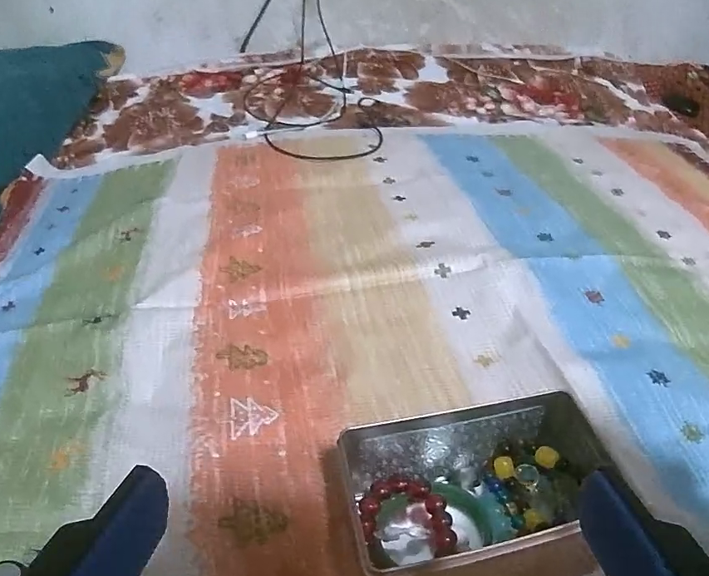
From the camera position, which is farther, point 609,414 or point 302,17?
point 302,17

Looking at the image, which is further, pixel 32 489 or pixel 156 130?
pixel 156 130

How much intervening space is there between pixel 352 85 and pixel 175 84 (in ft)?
1.244

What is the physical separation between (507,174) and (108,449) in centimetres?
61.9

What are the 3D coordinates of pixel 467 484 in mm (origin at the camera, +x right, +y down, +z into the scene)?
(72, 125, 304)

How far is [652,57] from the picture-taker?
44.67 inches

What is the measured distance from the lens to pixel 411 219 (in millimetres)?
587

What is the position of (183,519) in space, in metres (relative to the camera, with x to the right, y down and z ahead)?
(-0.106, 0.139, 0.276)

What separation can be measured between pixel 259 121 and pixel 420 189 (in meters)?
0.371

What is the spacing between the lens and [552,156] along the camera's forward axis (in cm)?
78.2

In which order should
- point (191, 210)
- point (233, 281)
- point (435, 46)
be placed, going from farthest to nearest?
point (435, 46), point (191, 210), point (233, 281)

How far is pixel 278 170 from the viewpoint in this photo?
701 mm

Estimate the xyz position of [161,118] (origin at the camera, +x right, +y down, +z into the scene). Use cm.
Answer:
(-36.8, -32.9, 89.3)

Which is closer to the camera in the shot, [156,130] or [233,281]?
[233,281]

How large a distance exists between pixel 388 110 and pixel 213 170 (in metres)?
0.368

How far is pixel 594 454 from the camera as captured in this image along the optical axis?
10.07 inches

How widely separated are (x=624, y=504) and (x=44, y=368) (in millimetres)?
456

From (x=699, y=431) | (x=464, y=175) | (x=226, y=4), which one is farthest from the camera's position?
(x=226, y=4)

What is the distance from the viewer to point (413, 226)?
0.575 meters

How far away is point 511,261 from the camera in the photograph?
490 mm

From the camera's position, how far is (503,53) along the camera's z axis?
1.087 metres

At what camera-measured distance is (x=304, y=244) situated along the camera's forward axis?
0.546 metres

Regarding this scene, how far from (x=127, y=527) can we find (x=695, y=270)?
62.8cm
